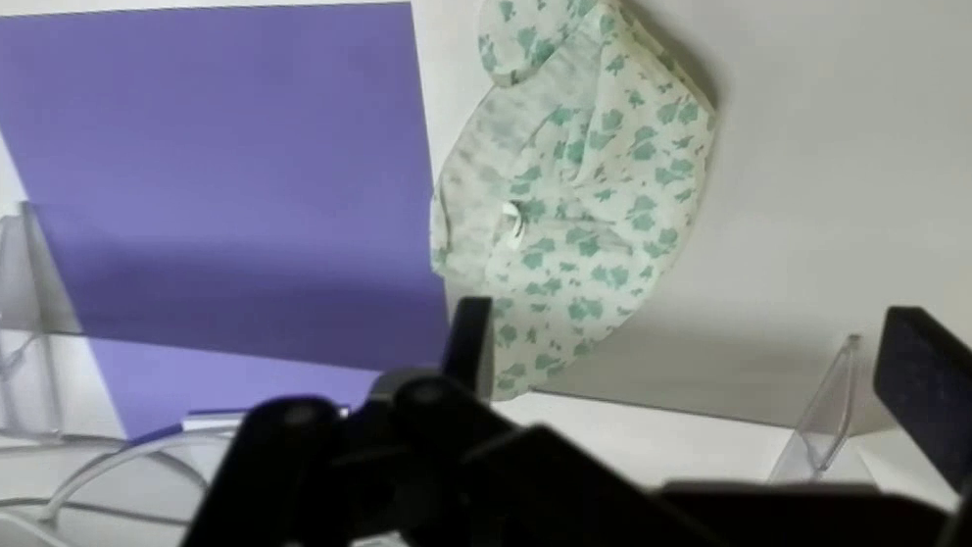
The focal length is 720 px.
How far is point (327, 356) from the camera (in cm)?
54.5
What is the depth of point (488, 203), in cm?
49.2
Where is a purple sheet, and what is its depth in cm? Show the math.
Location: (218, 173)
Edges: (42, 230), (430, 183)
Size in pixels = sqrt((430 - 42)^2 + (230 - 183)^2) = 391 px
Real size: about 25.7 cm
Depth = focal length * real size / size in pixels = 720 * 25.7 / 391 = 47.3 cm
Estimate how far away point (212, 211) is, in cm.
48.2
